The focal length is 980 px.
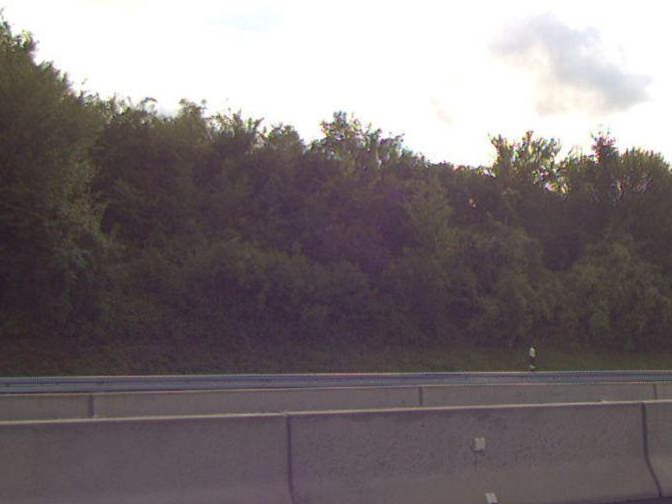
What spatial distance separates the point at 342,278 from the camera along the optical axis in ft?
102

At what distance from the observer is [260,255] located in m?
29.6

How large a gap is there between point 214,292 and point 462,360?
8.32 metres

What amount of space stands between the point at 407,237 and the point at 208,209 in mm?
7751

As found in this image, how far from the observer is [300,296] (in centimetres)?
3160

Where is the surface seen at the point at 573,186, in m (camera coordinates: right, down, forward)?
(9.83, -2.60, 40.65)

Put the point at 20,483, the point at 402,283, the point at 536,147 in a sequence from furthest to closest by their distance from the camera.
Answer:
the point at 536,147
the point at 402,283
the point at 20,483

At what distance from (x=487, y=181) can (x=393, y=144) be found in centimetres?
407

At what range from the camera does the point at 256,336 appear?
29.4 metres

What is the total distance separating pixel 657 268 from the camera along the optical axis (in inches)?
1501

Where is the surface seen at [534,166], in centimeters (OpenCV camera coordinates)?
(856, -350, 4234)

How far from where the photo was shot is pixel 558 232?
41.2 m

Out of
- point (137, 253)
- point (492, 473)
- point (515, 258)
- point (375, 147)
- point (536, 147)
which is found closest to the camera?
point (492, 473)

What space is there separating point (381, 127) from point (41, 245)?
17153mm

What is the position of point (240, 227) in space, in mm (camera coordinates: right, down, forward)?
(-3161, -775, 32661)

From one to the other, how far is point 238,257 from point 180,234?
4.26m

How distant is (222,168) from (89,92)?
660 cm

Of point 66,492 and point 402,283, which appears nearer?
point 66,492

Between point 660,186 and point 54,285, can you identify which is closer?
point 54,285

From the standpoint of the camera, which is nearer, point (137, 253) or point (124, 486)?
point (124, 486)

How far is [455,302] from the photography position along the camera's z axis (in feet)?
114

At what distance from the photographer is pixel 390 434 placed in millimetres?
7356

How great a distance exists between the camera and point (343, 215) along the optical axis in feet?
116
